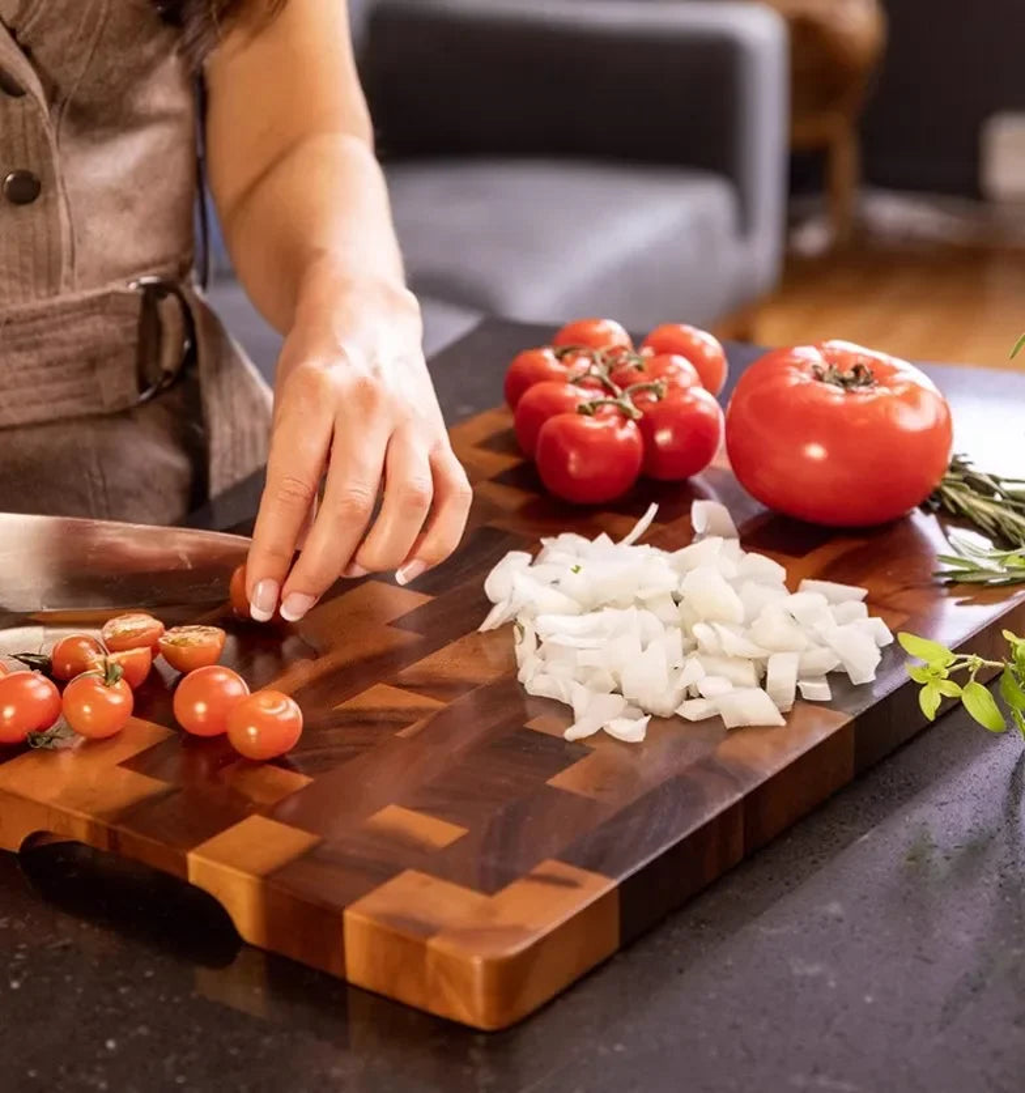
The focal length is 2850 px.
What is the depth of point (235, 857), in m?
1.03
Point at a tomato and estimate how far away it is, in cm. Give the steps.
Location: (838, 433)
Edges: (726, 420), (951, 446)
Apparent span = √((951 − 726)² + (446 − 420)²) = 226 px
Real span ≈ 10.2 cm
Distance = focal length × real span ÷ apparent span = 2850 × 10.2 ÷ 226 = 128.6 cm
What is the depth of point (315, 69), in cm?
138.0
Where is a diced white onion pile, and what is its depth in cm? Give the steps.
Location: (677, 630)
Edges: (489, 615), (889, 642)
Apparent span = √((889 − 489)² + (642 − 615)²) = 401 px
Real span ≈ 16.1 cm
Distance = focal length × real span ÷ apparent span = 2850 × 16.1 ÷ 401 = 114.4 cm
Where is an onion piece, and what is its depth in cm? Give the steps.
Location: (748, 709)
Edges: (713, 704), (782, 715)
Apparent span = √((782 − 713)² + (715 − 704)²) = 70 px
Real span ≈ 2.7 cm
Distance = focal length × real span ÷ apparent span = 2850 × 2.7 ÷ 70 = 109.9 cm
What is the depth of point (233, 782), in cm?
107.3
